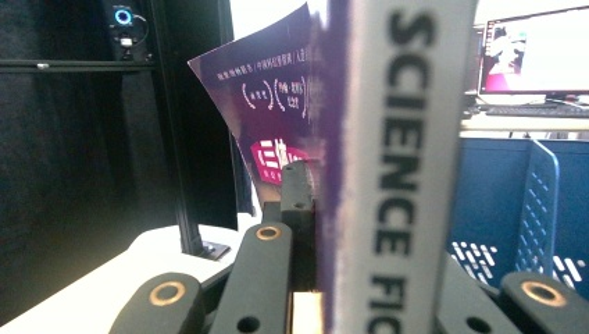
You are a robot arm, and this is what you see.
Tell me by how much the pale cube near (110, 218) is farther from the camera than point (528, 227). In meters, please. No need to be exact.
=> Pale cube not visible.
